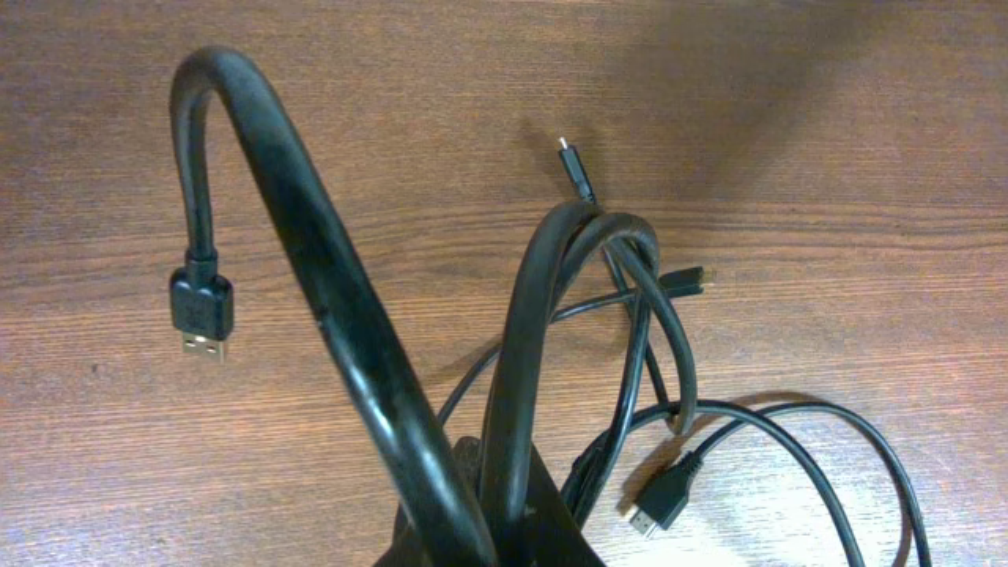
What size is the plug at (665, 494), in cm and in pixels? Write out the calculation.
Actual size ≈ 5.2 cm
Edge pixels: (638, 531), (695, 456)
Size in pixels = sqrt((695 - 638)^2 + (531 - 456)^2) = 94 px
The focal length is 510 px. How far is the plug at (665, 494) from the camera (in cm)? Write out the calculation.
Distance = focal length * actual size / size in pixels = 510 * 5.2 / 94 = 28.2 cm
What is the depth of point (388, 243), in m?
0.281
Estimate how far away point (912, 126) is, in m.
0.342
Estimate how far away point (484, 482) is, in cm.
7.4
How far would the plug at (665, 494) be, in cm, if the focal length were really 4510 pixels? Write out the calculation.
Distance = focal length * actual size / size in pixels = 4510 * 5.2 / 94 = 249.5 cm
